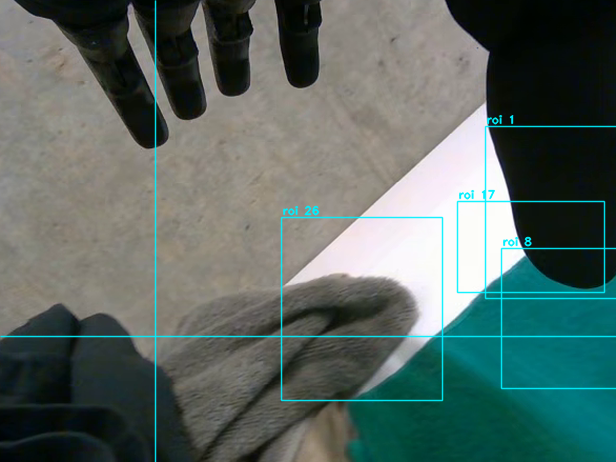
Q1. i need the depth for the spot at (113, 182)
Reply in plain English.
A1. Depth: 21.1 inches.

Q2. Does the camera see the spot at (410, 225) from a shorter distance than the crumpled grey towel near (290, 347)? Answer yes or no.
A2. No.

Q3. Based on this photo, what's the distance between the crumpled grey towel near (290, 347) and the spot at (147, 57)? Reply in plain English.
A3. That's roughly 17.3 inches.

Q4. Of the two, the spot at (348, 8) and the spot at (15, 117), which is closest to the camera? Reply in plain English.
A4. The spot at (15, 117) is nearer.

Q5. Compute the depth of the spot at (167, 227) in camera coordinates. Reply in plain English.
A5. About 22.0 inches from the camera.

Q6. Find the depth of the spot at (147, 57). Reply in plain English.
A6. Estimated at 20.8 inches.

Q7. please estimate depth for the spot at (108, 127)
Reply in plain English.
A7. Roughly 20.8 inches from the viewpoint.

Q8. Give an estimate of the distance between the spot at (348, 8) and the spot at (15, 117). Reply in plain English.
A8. About 18.0 inches, straight-line.

